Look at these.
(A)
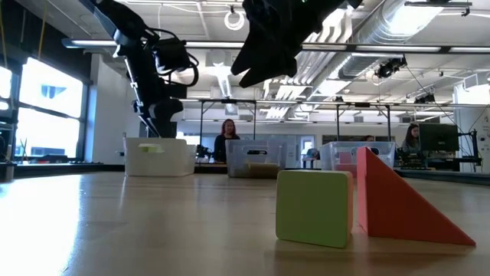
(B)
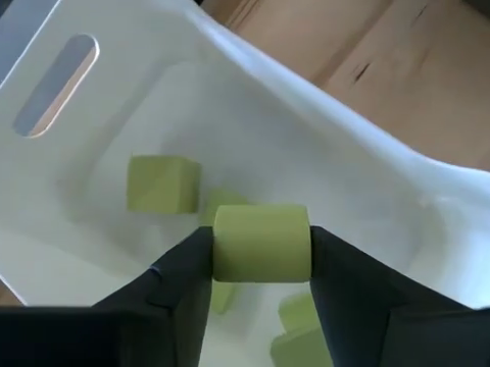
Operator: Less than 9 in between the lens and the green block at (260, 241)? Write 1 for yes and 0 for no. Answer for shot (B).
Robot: 1
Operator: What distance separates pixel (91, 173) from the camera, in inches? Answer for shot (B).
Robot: 8 in
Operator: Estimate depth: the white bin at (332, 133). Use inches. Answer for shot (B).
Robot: 7 in
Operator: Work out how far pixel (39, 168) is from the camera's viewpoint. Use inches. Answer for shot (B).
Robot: 7 in
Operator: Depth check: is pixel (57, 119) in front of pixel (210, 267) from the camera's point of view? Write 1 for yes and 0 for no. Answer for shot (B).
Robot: 0
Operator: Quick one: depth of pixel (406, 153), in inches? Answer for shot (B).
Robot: 5 in
